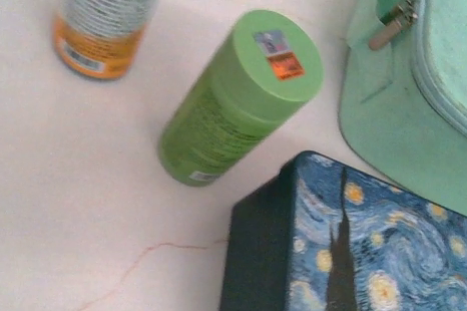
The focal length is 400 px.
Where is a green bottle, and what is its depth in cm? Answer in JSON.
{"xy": [234, 99], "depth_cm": 18.0}
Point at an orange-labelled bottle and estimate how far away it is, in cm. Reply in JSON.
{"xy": [103, 19], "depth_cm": 20.6}
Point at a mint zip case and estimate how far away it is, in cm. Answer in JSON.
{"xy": [449, 94], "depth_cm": 26.3}
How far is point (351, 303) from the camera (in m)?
0.192
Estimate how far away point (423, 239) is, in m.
0.229
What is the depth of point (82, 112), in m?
0.244
